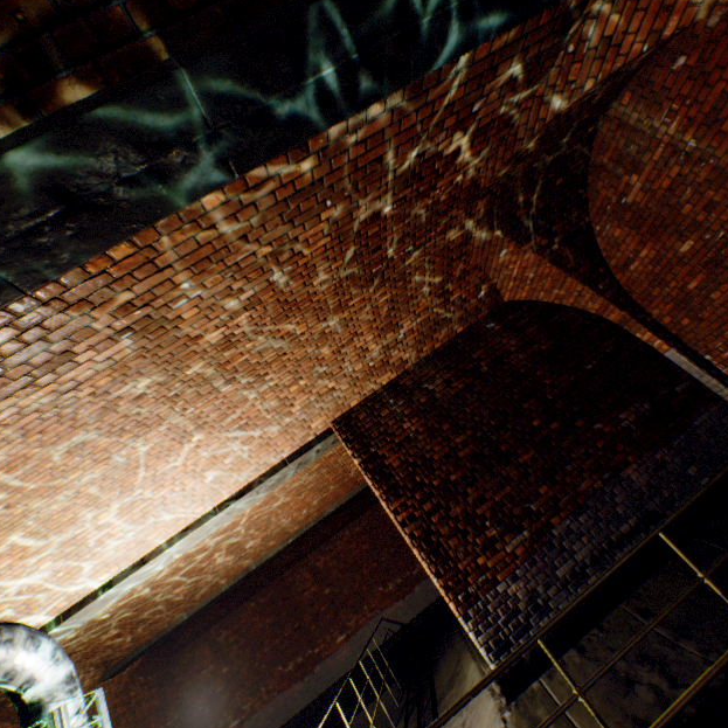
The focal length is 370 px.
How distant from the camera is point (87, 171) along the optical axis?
1705 mm

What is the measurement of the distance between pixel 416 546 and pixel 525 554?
139cm

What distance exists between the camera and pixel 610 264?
19.4 feet

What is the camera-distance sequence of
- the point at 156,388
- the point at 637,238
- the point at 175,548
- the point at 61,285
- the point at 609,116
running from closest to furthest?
the point at 61,285
the point at 156,388
the point at 609,116
the point at 637,238
the point at 175,548

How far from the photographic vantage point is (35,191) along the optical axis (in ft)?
5.41

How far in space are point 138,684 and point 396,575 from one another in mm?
8681

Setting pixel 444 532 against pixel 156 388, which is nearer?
pixel 156 388

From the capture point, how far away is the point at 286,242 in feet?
10.2

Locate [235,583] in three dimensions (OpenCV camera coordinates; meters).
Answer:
(-3.41, 5.81, 9.90)

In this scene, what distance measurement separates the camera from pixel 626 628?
13.6 feet

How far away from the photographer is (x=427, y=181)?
3.64 meters

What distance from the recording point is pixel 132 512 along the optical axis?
490 cm

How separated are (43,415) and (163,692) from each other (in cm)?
1422

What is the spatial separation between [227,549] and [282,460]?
4.48 metres

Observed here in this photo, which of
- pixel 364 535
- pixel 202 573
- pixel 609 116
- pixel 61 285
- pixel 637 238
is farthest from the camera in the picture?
pixel 364 535

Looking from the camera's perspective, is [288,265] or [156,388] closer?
[288,265]

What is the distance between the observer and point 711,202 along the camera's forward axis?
4316mm

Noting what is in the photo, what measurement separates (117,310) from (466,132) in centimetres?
326

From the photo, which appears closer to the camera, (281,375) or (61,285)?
(61,285)

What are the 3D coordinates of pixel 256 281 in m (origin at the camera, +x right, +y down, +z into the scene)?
(-0.95, -0.74, 3.30)

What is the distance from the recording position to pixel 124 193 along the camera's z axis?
186cm

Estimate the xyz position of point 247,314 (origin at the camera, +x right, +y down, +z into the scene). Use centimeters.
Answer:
(-114, -48, 361)

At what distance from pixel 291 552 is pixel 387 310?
1152cm
